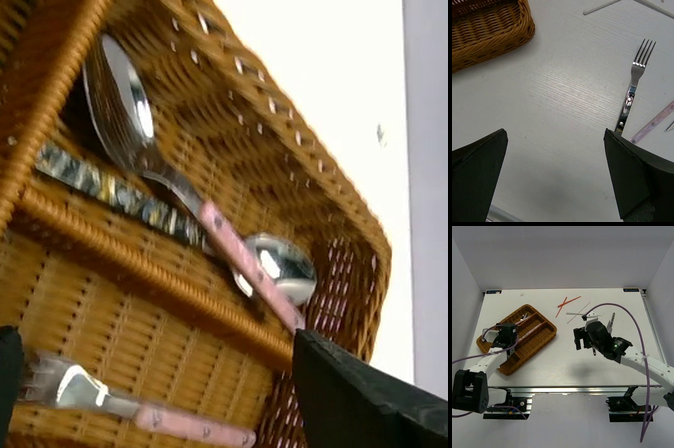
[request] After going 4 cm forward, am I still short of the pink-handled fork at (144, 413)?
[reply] nope
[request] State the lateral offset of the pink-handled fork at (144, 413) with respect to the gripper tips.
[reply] 1.0 cm left
